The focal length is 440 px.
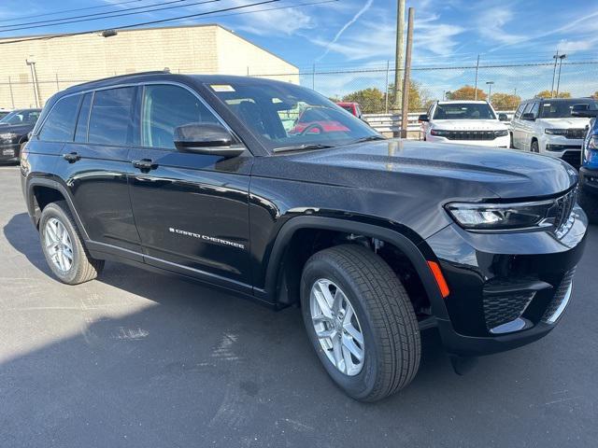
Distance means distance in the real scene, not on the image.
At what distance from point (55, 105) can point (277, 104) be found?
2480 mm

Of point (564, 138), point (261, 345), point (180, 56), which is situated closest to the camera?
point (261, 345)

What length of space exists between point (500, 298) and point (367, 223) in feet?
2.25

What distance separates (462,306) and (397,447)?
74 cm

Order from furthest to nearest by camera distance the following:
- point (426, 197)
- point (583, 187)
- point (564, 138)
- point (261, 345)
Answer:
point (564, 138) > point (583, 187) > point (261, 345) > point (426, 197)

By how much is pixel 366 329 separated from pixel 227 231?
1.09 meters

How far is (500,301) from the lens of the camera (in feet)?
6.63

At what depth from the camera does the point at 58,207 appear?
164 inches

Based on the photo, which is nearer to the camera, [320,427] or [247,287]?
[320,427]

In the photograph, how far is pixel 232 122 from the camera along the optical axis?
2805 millimetres

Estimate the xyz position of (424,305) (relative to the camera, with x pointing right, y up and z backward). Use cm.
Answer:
(69, -45, -244)

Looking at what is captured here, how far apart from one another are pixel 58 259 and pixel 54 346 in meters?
1.49

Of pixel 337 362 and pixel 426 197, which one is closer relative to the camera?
pixel 426 197

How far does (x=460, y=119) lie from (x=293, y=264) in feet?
31.4

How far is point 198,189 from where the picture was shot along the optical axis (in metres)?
2.88

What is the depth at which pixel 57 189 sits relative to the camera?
4.07m

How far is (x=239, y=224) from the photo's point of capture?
2.72 meters

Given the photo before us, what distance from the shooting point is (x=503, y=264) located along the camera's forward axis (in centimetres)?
196

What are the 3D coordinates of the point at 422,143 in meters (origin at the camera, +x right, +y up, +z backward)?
(0.89, 0.58, -3.21)

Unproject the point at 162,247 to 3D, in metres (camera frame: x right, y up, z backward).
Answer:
(-1.01, -0.18, -3.28)

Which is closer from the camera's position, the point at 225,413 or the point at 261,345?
the point at 225,413

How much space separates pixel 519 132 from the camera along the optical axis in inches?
445

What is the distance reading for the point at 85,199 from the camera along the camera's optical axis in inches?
149
